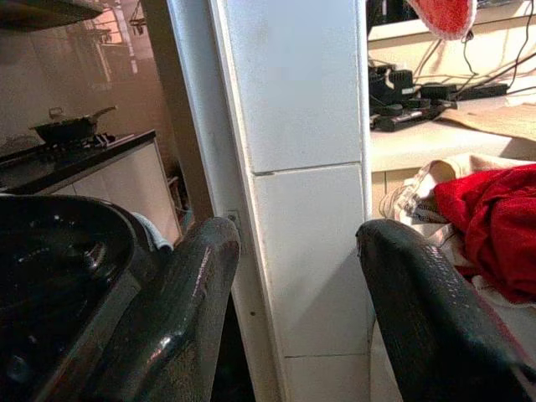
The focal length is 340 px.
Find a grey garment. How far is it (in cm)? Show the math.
Pixel: (155, 236)
Edge pixels: (134, 212), (164, 248)
Apparent size = sqrt((164 - 134)^2 + (248 - 212)^2) = 47 px
Actual size: about 4.8 cm
Depth = focal length * actual size / apparent size = 340 * 4.8 / 47 = 34.7 cm
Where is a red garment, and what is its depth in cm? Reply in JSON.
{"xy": [490, 204], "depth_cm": 34.2}
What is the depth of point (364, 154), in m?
0.384
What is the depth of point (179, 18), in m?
0.328
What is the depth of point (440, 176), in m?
0.421
